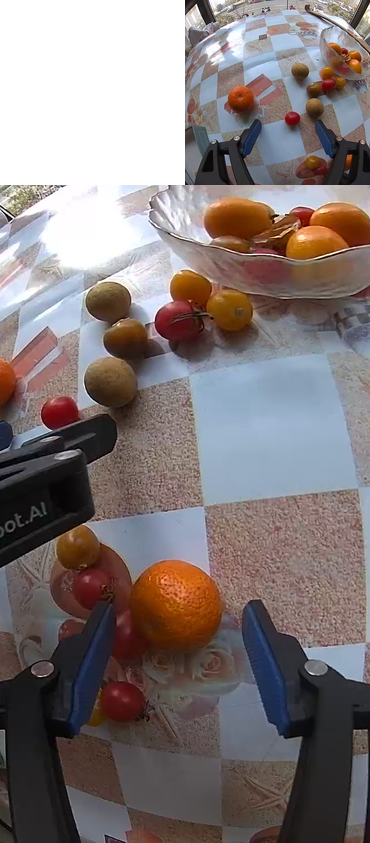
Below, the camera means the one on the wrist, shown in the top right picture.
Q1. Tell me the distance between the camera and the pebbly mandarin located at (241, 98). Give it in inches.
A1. 3.9 inches

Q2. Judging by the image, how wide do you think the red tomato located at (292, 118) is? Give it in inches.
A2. 0.8 inches

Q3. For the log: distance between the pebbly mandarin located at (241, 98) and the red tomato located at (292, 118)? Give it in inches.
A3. 2.7 inches

